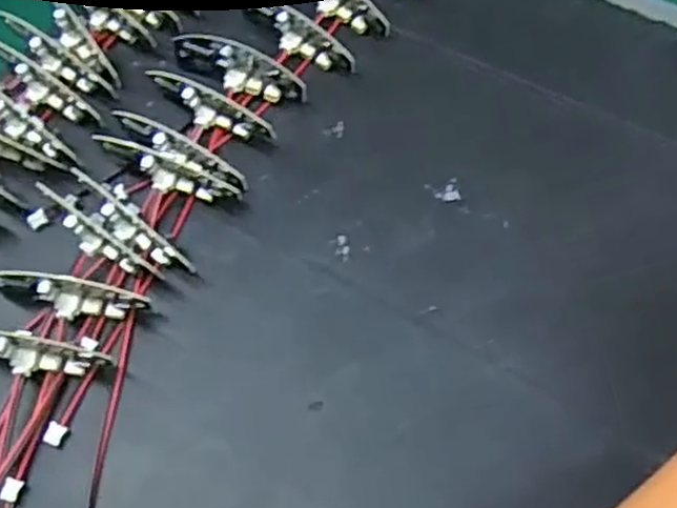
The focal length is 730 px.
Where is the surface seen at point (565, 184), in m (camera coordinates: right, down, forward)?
(0.095, -0.029, 0.306)

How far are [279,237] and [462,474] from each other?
0.12m

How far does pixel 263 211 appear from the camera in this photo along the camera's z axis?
304 millimetres

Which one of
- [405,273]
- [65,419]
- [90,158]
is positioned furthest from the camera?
[90,158]

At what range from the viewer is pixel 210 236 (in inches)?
11.79

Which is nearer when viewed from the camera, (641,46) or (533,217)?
(533,217)

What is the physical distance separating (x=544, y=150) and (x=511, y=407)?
11.7 cm

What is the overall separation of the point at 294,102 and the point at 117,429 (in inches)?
6.32

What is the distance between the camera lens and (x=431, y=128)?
0.32 m

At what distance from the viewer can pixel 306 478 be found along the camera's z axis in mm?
252

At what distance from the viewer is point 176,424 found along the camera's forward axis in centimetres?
26.3

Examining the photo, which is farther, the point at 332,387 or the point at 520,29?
the point at 520,29

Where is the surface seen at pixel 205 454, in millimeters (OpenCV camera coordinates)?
(-47, 71, 257)

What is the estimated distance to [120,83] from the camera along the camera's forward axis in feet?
1.12

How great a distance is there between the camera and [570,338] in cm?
26.8

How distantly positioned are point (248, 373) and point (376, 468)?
5.9 cm

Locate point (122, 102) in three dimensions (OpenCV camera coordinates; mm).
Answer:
(-99, -70, 335)

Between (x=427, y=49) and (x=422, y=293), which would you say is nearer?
(x=422, y=293)

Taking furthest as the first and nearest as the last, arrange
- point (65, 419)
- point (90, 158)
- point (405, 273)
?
point (90, 158)
point (405, 273)
point (65, 419)

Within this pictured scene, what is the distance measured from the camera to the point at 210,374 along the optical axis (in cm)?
27.2

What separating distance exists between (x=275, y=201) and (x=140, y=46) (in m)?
0.11

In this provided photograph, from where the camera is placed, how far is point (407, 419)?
0.26 meters

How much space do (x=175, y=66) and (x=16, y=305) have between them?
0.13 m
